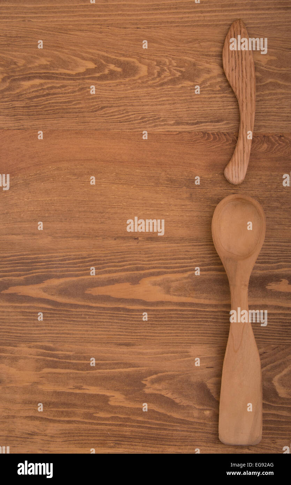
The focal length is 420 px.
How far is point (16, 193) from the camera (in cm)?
47.2
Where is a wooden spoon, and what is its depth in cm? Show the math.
Position in the image: (241, 334)
Edges: (237, 194), (241, 444)
Span in pixels = √((241 − 237)² + (444 − 194)²) = 250 px
Actual span ≈ 27.0 cm
Distance from the camera = focal length × actual span ÷ span in pixels = 420 × 27.0 ÷ 250 = 45.4 cm
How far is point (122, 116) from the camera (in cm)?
47.2
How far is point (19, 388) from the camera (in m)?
0.464
